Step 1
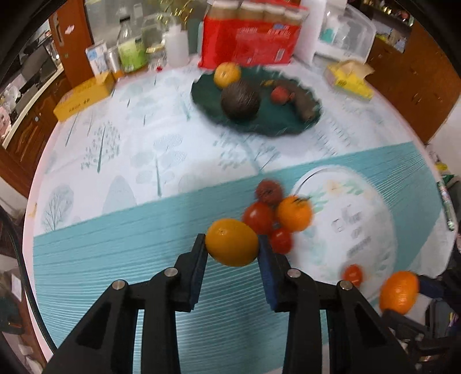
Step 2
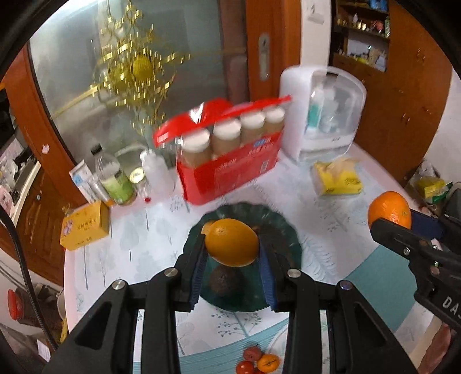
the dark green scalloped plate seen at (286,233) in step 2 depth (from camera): 36.0 cm.
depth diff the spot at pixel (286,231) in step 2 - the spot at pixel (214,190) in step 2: -5.5 cm.
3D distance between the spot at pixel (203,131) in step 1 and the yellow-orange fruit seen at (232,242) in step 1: 20.0 cm.
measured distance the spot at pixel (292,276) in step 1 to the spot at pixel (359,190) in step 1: 22.6 cm.
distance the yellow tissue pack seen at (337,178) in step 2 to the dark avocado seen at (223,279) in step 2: 36.2 cm.
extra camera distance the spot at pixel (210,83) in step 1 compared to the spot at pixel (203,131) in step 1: 4.2 cm.
